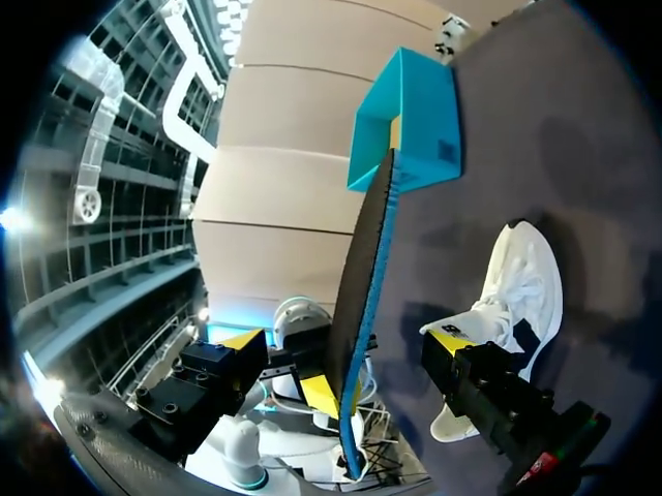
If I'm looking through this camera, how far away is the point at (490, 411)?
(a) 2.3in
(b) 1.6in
b

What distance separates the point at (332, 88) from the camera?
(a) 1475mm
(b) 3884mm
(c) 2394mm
a

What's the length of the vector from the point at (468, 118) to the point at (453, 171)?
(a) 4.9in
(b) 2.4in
a

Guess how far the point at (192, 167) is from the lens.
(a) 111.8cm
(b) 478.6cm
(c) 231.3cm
b

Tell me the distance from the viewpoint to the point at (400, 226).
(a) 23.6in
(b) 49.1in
a

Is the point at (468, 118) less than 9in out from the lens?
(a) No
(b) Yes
a

